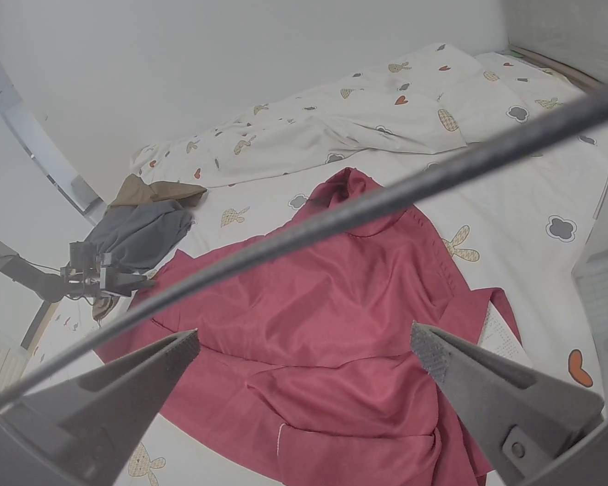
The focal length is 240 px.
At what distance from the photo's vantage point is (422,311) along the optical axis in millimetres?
251

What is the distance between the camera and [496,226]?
27.3cm

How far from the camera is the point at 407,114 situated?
1.395 ft

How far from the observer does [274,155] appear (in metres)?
0.614

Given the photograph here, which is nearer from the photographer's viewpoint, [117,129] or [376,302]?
[376,302]

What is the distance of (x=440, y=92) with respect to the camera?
47.7 cm

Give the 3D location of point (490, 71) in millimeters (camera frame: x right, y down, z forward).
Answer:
(455, -402, 391)

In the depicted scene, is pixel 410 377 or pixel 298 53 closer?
pixel 410 377

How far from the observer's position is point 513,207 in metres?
0.275

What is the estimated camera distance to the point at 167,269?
0.529 metres

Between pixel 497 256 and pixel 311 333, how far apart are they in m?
0.254

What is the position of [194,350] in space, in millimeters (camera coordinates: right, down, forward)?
(-47, 47, 94)

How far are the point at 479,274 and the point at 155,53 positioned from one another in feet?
4.657

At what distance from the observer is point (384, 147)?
469 millimetres

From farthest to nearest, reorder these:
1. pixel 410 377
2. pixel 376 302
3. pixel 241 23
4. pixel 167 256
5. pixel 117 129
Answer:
pixel 117 129 > pixel 241 23 > pixel 167 256 > pixel 376 302 > pixel 410 377

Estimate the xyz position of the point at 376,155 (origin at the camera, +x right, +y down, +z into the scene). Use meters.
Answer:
(0.161, -0.190, 0.488)

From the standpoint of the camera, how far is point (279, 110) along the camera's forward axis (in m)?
0.834

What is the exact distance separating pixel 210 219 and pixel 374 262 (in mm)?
461

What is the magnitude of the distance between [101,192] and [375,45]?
2212mm

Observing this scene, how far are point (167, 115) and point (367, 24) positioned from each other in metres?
1.064

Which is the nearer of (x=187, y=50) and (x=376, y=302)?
(x=376, y=302)

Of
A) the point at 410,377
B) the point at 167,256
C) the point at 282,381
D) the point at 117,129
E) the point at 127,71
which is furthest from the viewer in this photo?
the point at 117,129

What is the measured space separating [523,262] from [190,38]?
1301 millimetres
